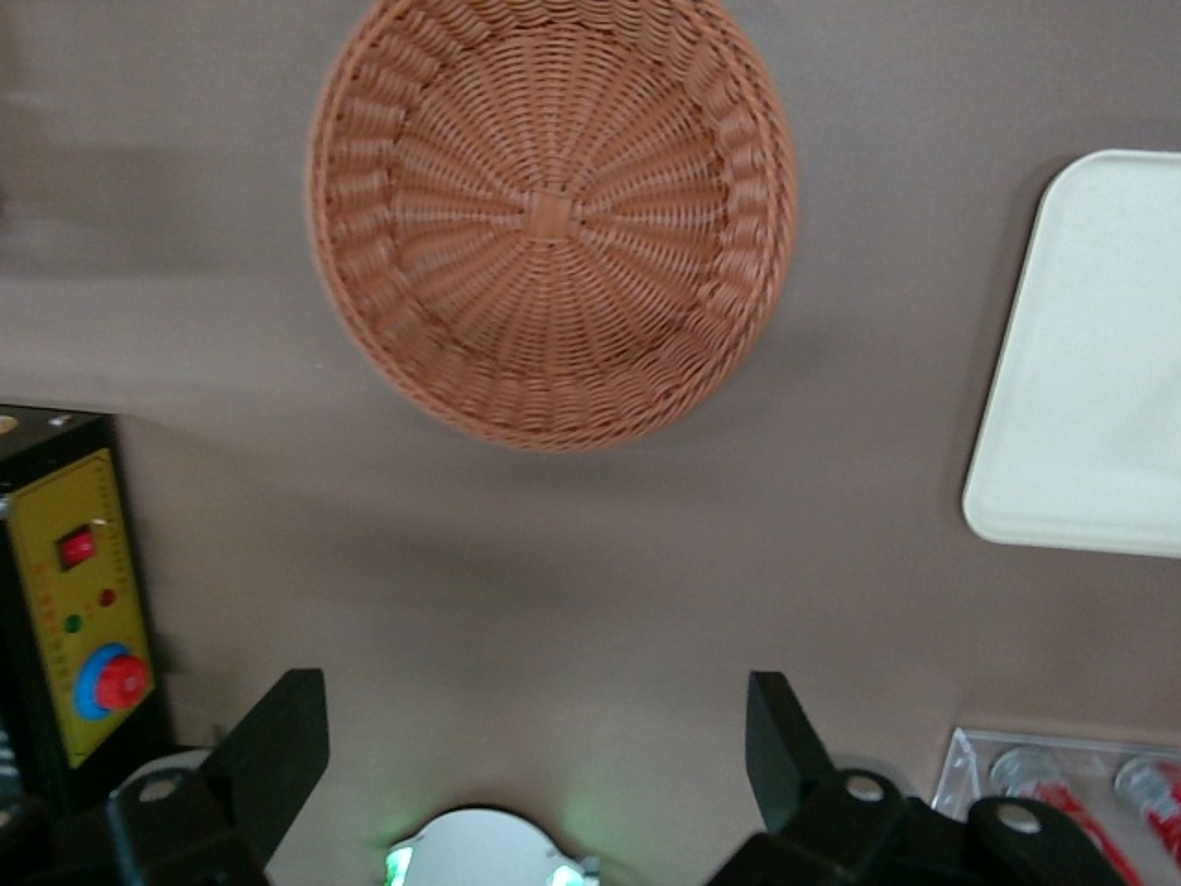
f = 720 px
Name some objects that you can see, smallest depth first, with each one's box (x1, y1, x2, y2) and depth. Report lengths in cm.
1. round wicker basket: [310, 0, 797, 450]; 46.6 cm
2. white plastic tray: [963, 151, 1181, 557]; 50.1 cm
3. black yellow control box: [0, 406, 172, 814]; 54.0 cm
4. red soda can: [991, 748, 1144, 886]; 58.0 cm

